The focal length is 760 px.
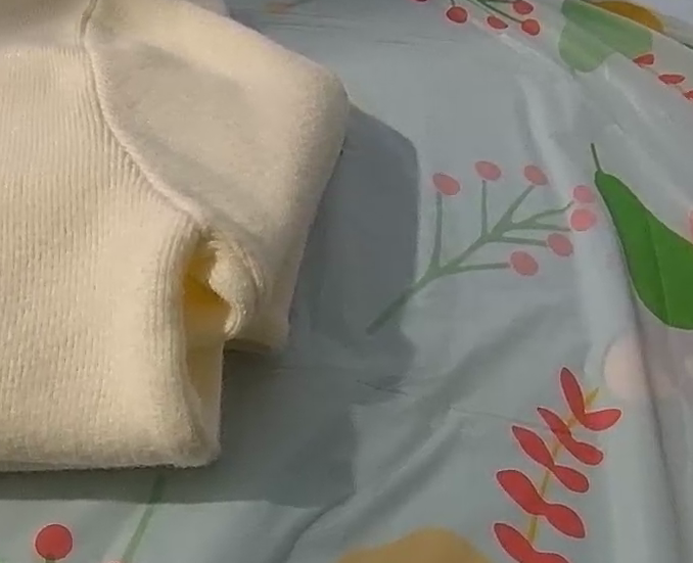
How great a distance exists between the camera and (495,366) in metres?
0.26

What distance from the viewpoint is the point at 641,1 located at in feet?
1.65

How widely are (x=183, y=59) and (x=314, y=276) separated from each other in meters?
0.10

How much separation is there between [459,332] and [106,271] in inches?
4.90

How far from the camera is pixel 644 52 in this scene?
419 mm

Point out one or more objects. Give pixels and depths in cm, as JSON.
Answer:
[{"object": "cuff", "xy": [232, 282], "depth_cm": 19.4}]

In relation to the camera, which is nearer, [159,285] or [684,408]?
[159,285]

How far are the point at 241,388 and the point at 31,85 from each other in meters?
0.13

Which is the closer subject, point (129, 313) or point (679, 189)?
point (129, 313)

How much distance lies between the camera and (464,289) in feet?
0.91

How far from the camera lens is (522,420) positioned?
250mm

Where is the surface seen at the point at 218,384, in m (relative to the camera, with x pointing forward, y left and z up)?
(0.189, 0.032, -0.026)

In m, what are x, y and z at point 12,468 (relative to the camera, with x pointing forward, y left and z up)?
(0.187, 0.090, -0.049)

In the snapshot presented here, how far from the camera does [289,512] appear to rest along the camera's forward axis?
211mm

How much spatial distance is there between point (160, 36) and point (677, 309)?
236 mm

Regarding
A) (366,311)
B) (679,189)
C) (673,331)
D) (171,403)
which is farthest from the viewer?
(679,189)

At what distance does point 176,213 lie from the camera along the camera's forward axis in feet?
0.65

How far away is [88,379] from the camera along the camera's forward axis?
18.4 cm
